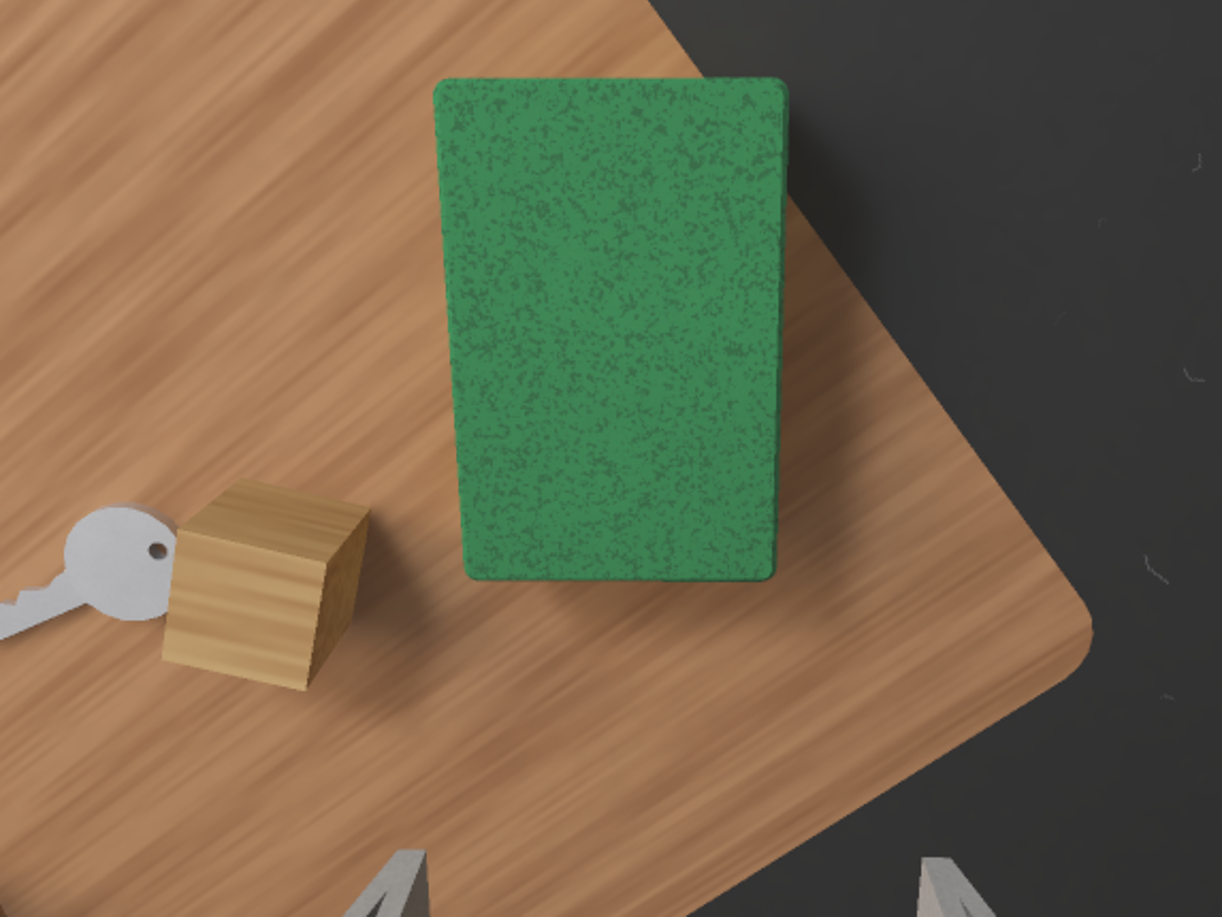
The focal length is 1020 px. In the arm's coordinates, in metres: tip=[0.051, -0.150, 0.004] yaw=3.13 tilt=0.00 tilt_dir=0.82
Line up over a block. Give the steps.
Block: pixel (265, 583)
Spot straight below the gripper: (679, 612)
Offset right in the picture: about -0.076 m
Offset up in the picture: about 0.018 m
Picture right, in the arm's axes = (cos(yaw), sin(yaw)) = (cos(3.13), sin(3.13)) = (-1.000, 0.012)
Picture up, in the arm's axes = (-sin(yaw), cos(yaw)) = (-0.012, -1.000)
Move = offset right * picture right + offset up * picture up = -0.076 * (-1.000, 0.012) + 0.018 * (-0.012, -1.000) = (0.076, -0.019) m
Target = tip + move = (0.051, -0.150) + (0.076, -0.019) = (0.127, -0.169) m
Distance to move = sqrt(0.076^2 + (-0.019)^2) = 0.078 m
Lined up before the move (within 0.02 m)? 0.078 >= 0.02, so no
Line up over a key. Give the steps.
Key: pixel (105, 570)
Spot straight below the gripper: (679, 612)
Offset right in the picture: about -0.119 m
Offset up in the picture: about 0.009 m
Picture right, in the arm's axes = (cos(yaw), sin(yaw)) = (cos(3.13), sin(3.13)) = (-1.000, 0.012)
Picture up, in the arm's axes = (-sin(yaw), cos(yaw)) = (-0.012, -1.000)
Move = offset right * picture right + offset up * picture up = -0.119 * (-1.000, 0.012) + 0.009 * (-0.012, -1.000) = (0.119, -0.010) m
Target = tip + move = (0.051, -0.150) + (0.119, -0.010) = (0.170, -0.160) m
Distance to move = sqrt(0.119^2 + (-0.010)^2) = 0.119 m
Lined up before the move (within 0.02 m)? 0.119 >= 0.02, so no
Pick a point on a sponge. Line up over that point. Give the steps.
Sponge: pixel (615, 325)
Spot straight below the gripper: (679, 612)
Offset right in the picture: about -0.012 m
Offset up in the picture: about 0.068 m
Picture right, in the arm's axes = (cos(yaw), sin(yaw)) = (cos(3.13), sin(3.13)) = (-1.000, 0.012)
Picture up, in the arm's axes = (-sin(yaw), cos(yaw)) = (-0.012, -1.000)
Move = offset right * picture right + offset up * picture up = -0.012 * (-1.000, 0.012) + 0.068 * (-0.012, -1.000) = (0.011, -0.068) m
Target = tip + move = (0.051, -0.150) + (0.011, -0.068) = (0.062, -0.218) m
Distance to move = sqrt(0.011^2 + (-0.068)^2) = 0.069 m
Lined up before the move (within 0.02 m)? 0.069 >= 0.02, so no
